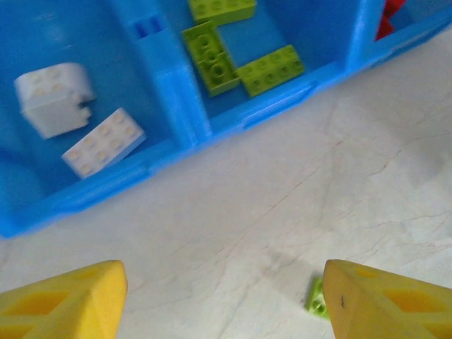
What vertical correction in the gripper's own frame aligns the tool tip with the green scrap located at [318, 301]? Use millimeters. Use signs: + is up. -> -150
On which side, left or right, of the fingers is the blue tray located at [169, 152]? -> left
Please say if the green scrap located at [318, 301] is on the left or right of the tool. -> right
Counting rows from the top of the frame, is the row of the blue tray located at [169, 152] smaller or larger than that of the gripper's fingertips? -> smaller
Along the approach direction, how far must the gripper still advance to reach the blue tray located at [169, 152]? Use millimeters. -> 128
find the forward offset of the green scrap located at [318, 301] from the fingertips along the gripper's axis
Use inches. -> 4
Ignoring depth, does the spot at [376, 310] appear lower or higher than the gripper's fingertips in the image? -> lower
